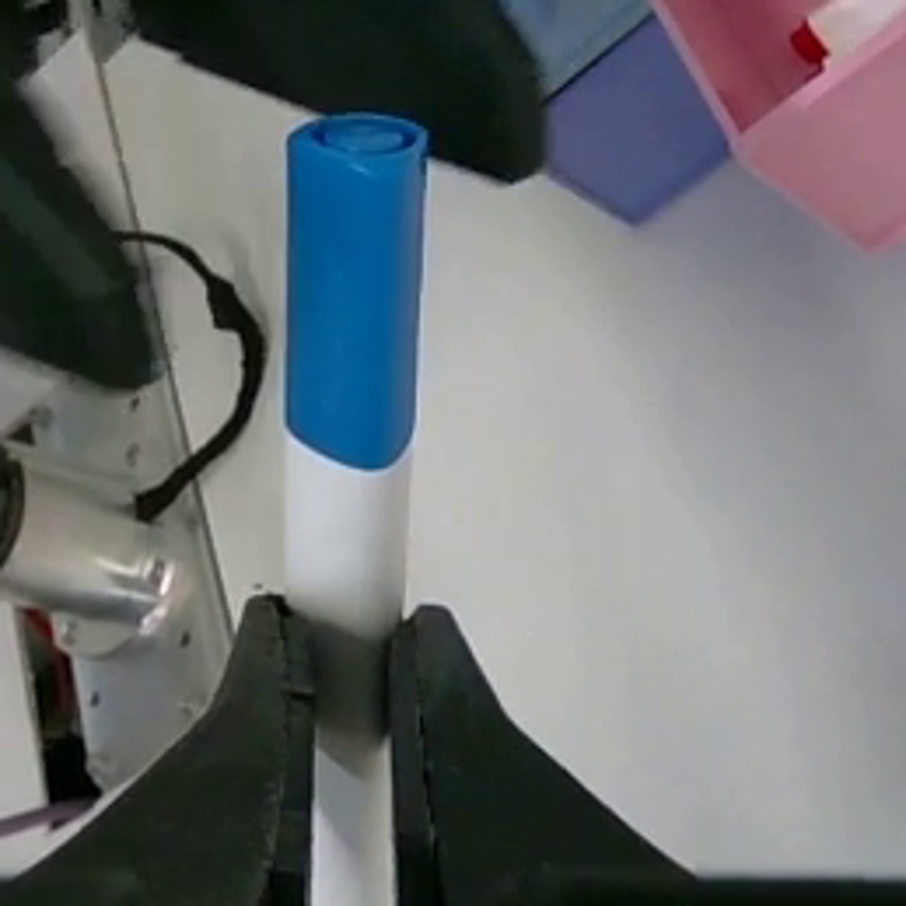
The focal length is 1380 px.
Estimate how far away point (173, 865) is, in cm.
7.9
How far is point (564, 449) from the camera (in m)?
0.48
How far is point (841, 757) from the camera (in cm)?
39.5
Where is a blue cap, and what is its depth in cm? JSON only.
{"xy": [355, 166], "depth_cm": 11.7}
